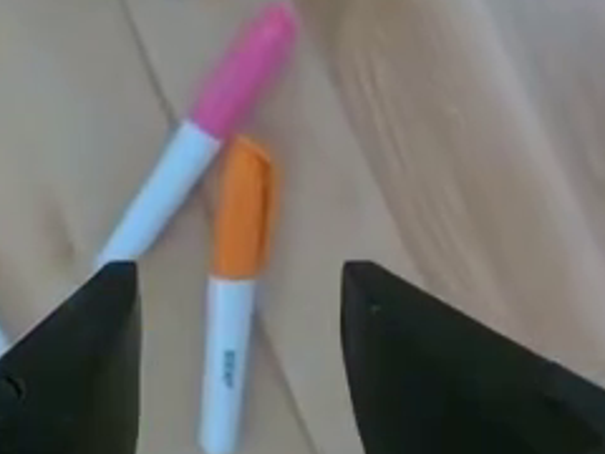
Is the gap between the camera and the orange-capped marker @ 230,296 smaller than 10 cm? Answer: no
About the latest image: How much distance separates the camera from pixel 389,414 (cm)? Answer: approximately 9.2 cm
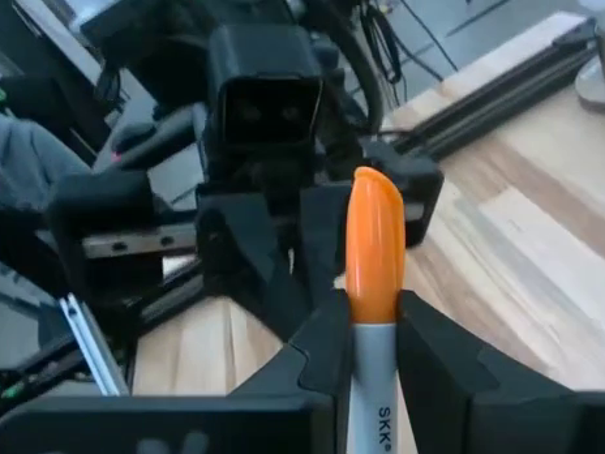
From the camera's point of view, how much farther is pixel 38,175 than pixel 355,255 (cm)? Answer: approximately 99.2 cm
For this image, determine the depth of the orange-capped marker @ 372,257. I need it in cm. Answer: approximately 9.8 cm
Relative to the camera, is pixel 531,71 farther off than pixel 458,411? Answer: yes
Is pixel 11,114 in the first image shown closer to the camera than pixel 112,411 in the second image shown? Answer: no
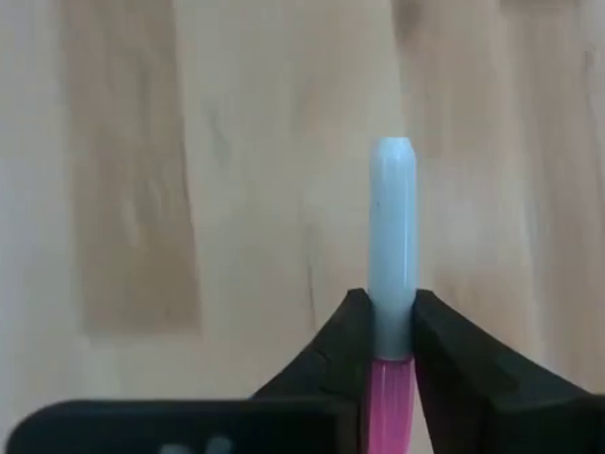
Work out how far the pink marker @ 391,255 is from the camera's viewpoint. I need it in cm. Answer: approximately 9.6 cm
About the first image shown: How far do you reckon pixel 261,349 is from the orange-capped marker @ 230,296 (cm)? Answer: approximately 2.1 cm
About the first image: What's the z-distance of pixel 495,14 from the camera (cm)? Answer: approximately 21.8 cm
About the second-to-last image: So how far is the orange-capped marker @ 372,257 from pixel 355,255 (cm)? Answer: approximately 0.4 cm
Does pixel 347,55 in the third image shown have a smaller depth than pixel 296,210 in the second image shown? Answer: yes
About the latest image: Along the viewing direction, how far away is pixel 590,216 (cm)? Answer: approximately 16.1 cm
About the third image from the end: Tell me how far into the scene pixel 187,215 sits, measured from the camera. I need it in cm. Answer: approximately 23.1 cm
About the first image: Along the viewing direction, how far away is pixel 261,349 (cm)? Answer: approximately 23.4 cm
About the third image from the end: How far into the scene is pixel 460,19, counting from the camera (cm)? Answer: approximately 21.8 cm
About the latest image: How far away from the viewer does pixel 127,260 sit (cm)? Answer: approximately 17.5 cm
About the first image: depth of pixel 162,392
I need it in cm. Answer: approximately 23.9 cm
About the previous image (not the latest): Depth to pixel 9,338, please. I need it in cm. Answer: approximately 264.1 cm
